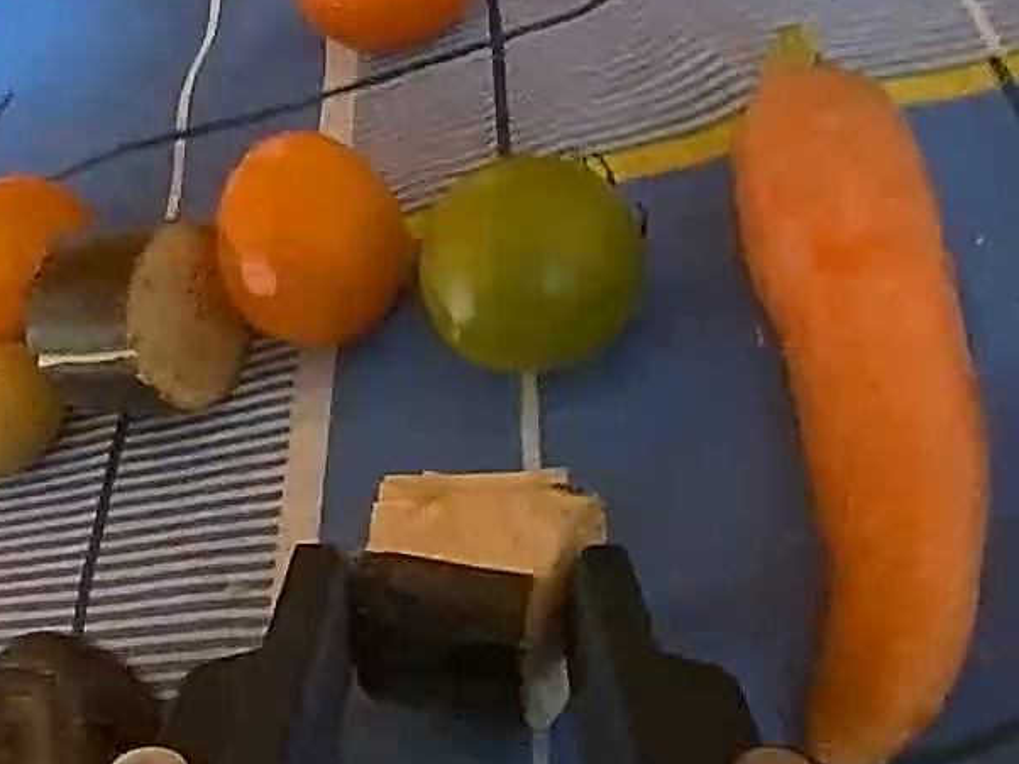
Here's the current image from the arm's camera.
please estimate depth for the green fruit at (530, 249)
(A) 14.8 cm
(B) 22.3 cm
(A) 14.8 cm
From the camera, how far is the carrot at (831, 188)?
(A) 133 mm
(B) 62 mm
(A) 133 mm
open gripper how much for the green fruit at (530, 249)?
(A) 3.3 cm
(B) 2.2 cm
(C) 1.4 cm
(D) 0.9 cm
(A) 3.3 cm
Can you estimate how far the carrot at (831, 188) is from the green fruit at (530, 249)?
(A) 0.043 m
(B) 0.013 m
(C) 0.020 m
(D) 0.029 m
(A) 0.043 m
